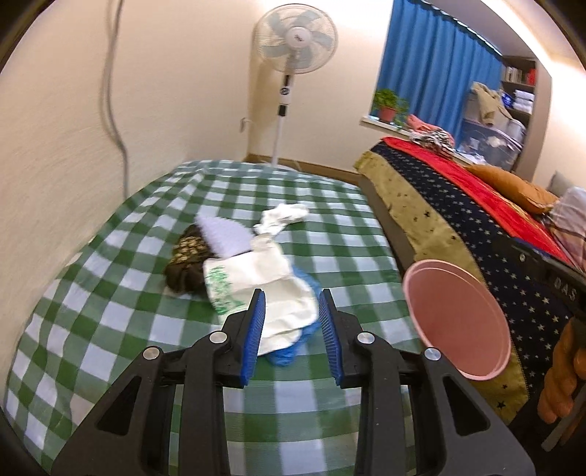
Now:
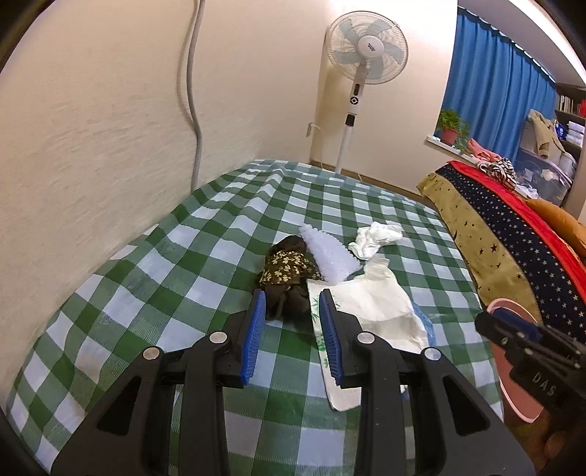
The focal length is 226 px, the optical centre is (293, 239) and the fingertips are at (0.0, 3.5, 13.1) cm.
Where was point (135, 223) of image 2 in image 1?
[80, 235]
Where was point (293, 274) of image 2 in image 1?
[190, 254]
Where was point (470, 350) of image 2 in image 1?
[378, 309]
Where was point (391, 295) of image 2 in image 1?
[272, 262]
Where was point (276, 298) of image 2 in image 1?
[177, 275]
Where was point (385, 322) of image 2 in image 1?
[266, 285]
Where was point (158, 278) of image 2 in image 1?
[99, 273]
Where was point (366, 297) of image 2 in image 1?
[252, 267]
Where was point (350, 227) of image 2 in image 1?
[260, 211]
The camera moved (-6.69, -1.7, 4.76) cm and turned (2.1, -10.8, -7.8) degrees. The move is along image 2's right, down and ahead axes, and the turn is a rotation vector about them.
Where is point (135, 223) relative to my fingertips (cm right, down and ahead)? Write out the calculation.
Same point in image 1: (80, 235)
Lens distortion: too large to triangulate
Estimated depth ≈ 22.8 cm
Right of the camera ≈ -19.4 cm
Down from the camera ≈ -1.9 cm
Offset = (right, down, depth) − fingertips = (-19.4, -1.9, 22.8) − (0.0, 3.5, 13.1) = (-19.4, -5.4, 9.7) cm
Between the fingers? no
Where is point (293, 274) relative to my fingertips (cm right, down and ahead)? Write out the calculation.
Same point in image 1: (190, 254)
Lens distortion: too large to triangulate
Estimated depth ≈ 18.9 cm
Right of the camera = (x − centre x) × depth / focal length = (293 − 293) × 18.9 / 226 = 0.0 cm
Down from the camera = (y − centre y) × depth / focal length = (274 − 239) × 18.9 / 226 = 2.9 cm
Offset = (right, down, depth) − fingertips = (0.0, 2.9, 18.9) − (0.0, 3.5, 13.1) = (0.0, -0.6, 5.8) cm
Between the fingers? no
